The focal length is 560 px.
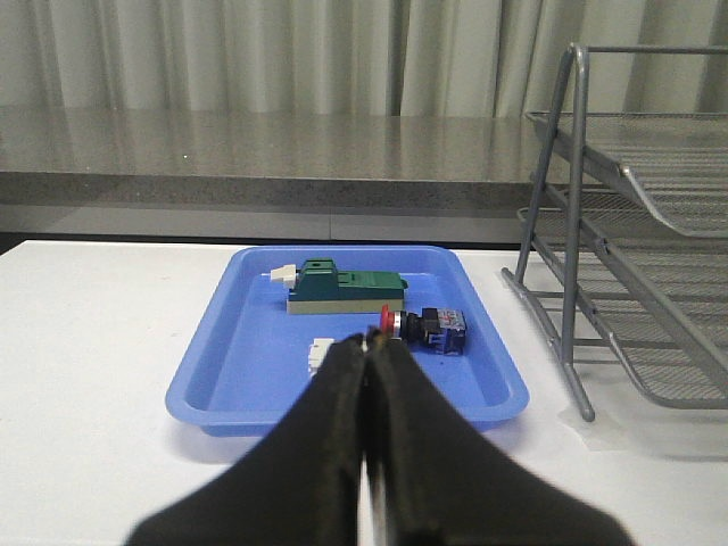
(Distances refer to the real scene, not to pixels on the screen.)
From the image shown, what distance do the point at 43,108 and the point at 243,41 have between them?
0.466 m

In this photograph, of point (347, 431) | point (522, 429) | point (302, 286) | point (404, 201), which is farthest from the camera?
point (404, 201)

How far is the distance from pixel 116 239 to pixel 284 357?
1.295 ft

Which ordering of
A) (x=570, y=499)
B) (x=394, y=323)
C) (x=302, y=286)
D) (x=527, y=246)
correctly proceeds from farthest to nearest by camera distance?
(x=527, y=246) > (x=302, y=286) > (x=394, y=323) > (x=570, y=499)

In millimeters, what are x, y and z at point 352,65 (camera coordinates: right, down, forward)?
(-29, -413, 1267)

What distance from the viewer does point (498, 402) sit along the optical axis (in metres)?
0.418

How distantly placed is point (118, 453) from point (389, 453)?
0.373 metres

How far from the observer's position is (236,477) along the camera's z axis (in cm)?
6.9

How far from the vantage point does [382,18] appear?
3.903ft

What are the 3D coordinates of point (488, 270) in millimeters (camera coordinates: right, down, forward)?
(153, 28, 690)

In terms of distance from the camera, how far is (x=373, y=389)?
0.351 ft

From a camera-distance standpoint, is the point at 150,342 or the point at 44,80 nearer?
the point at 150,342

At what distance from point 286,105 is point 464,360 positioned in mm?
941

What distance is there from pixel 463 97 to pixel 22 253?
914 mm

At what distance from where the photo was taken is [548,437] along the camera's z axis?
0.412 metres

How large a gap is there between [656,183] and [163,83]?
1.131m

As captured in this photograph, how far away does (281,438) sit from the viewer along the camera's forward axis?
7.9cm

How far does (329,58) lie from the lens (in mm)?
1226

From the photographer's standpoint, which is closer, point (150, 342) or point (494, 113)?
point (150, 342)

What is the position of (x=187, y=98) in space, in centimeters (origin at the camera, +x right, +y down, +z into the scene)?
(-40.8, -34.3, 128.8)

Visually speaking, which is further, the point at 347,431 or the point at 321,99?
the point at 321,99

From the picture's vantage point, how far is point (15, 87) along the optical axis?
124.5cm

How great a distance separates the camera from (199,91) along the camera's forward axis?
1.267 meters
